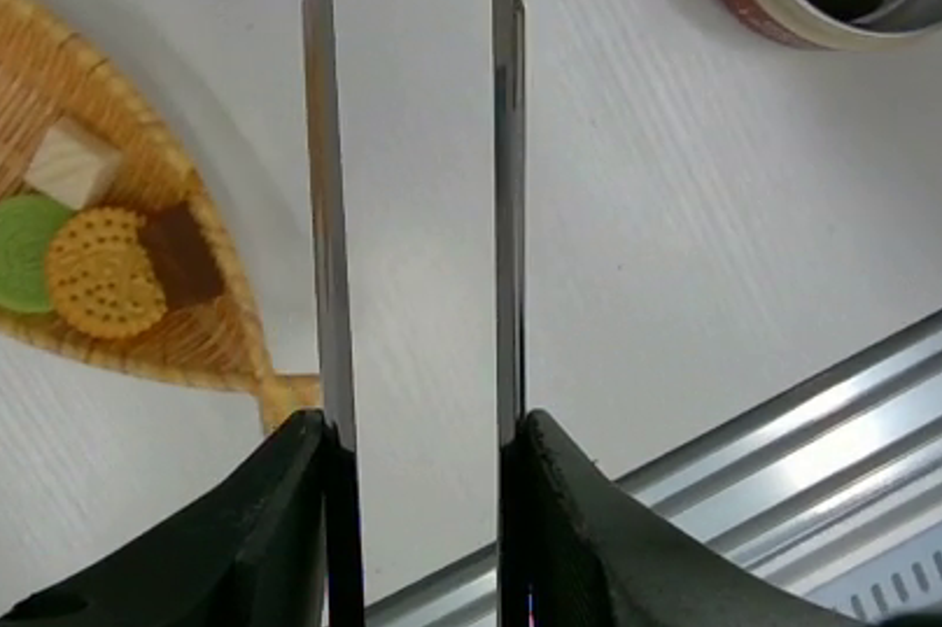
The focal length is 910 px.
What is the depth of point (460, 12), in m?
0.35
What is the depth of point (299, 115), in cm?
35.3
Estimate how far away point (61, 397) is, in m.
0.37
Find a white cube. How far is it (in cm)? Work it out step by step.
Pixel: (73, 166)
Edges: (40, 148), (111, 184)
Size in the image = √((111 - 40)² + (184 - 148)²) = 80 px
Actual size ≈ 2.7 cm
Distance from the camera = focal length × actual size / size in the image = 910 × 2.7 / 80 = 30.7 cm
